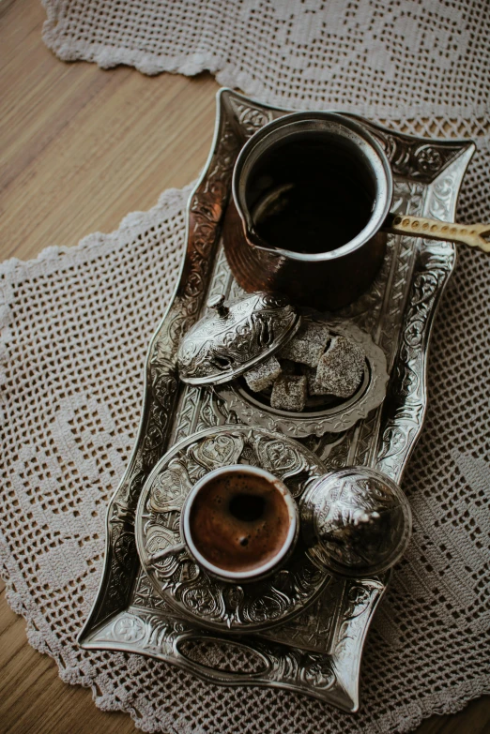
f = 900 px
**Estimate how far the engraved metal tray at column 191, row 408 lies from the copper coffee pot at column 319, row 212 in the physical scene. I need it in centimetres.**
My estimate is 12.8cm.

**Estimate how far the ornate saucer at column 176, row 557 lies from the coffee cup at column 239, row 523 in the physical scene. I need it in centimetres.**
My estimate is 4.1cm.

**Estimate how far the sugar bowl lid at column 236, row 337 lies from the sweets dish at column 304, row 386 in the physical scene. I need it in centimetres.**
My estimate is 4.6cm.

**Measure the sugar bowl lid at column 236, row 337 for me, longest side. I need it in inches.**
Around 2.6in, longest side.

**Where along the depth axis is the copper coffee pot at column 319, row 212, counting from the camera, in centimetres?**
Looks like 49.4cm.

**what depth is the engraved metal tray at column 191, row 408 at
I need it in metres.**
Maybe 0.494m.

